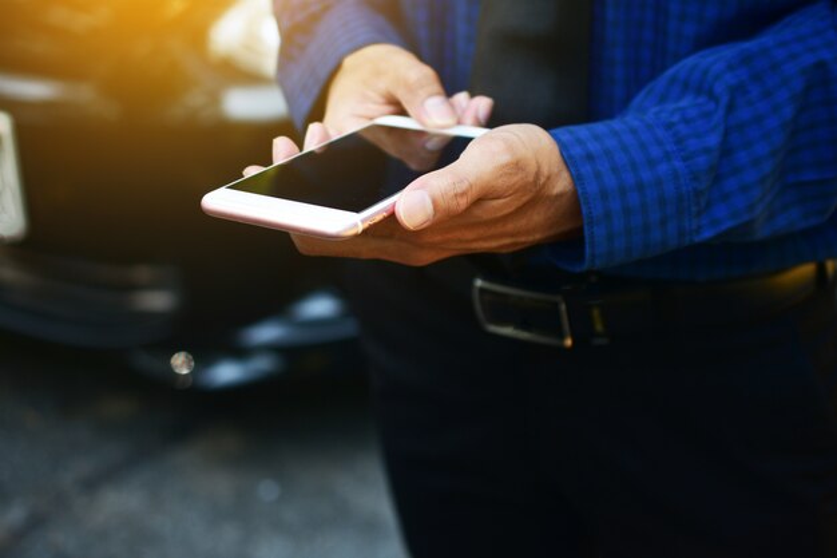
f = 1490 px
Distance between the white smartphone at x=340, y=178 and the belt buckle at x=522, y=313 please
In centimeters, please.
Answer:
Around 14.9cm.
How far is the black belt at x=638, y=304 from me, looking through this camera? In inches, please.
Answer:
Around 33.3in.
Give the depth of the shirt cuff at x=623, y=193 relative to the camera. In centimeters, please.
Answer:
Around 77.3cm.
